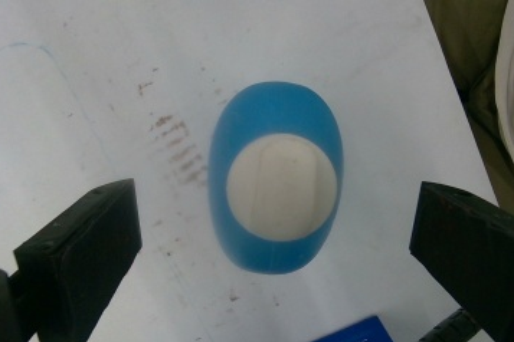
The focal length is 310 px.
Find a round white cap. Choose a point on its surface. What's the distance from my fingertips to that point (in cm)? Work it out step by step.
Where the fingertips would meet: pixel (270, 193), depth ≈ 11.4 cm
Round white cap: pixel (282, 187), depth ≈ 9.5 cm
Ahead = object depth − fingertip depth = 9.5 − 11.4 = -1.9 cm
Right of the fingertips ≈ 0.2 cm
Down from the fingertips ≈ -0.3 cm
Distance = √(ahead² + right² + down²) = √((-1.9)² + 0.2² + (-0.3)²) = 1.9 cm
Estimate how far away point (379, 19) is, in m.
0.30
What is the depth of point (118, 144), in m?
0.32
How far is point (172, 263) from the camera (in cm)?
31.8
